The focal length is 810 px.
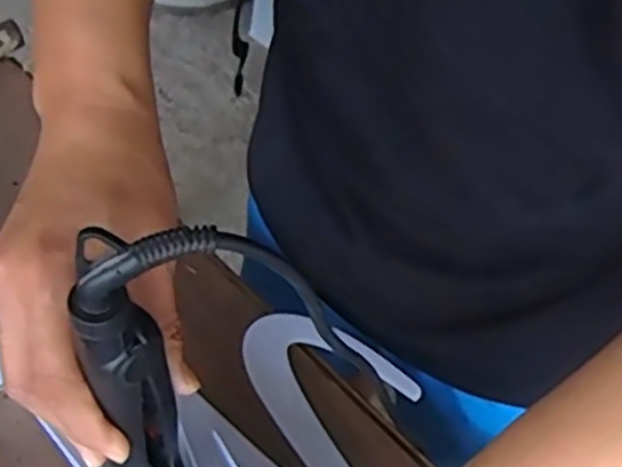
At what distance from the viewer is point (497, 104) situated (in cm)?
32.0

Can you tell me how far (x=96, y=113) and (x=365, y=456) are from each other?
310 millimetres

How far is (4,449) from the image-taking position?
52.8 centimetres

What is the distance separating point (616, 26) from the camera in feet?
0.844

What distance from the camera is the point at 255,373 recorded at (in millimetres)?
563

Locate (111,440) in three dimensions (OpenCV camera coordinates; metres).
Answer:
(-0.085, 0.088, 0.335)

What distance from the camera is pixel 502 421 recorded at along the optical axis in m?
0.580

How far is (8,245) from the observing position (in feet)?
1.066

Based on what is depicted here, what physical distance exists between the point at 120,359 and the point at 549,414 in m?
0.201

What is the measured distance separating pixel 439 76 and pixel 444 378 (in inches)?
12.10

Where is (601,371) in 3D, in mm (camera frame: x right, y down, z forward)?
(129, 62, 371)

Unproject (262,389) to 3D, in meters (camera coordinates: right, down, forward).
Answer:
(-0.034, 0.109, 0.556)

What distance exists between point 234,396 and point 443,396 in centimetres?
16.1

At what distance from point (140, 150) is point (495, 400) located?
33.4 cm

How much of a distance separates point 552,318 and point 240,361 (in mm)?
211

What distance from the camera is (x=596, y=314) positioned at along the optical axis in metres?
0.465

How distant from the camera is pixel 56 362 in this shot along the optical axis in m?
0.317

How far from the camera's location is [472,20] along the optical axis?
11.45 inches
